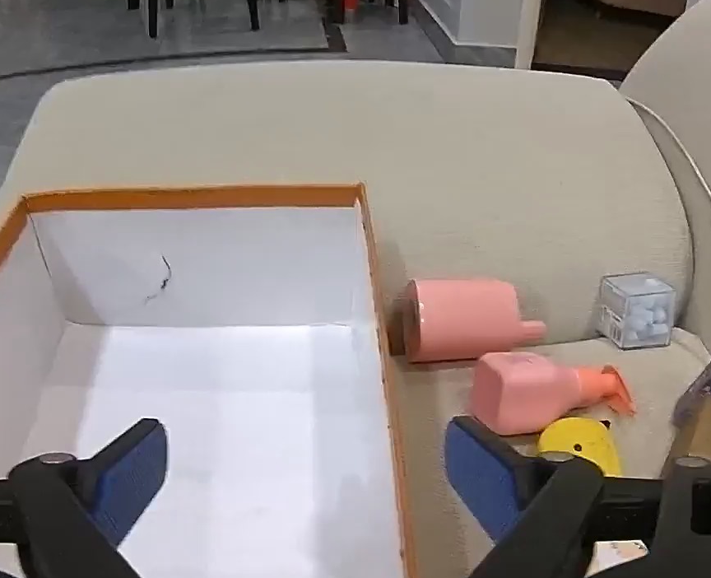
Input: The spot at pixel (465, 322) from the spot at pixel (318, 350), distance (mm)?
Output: approx. 97mm
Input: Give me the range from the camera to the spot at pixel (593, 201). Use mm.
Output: approx. 465mm
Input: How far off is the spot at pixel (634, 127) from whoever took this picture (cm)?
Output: approx. 50.3cm
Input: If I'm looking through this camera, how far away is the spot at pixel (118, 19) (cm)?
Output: approx. 212.2cm
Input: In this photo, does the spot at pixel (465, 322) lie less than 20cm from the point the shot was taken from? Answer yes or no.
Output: no
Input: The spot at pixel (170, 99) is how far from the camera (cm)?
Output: approx. 49.8cm
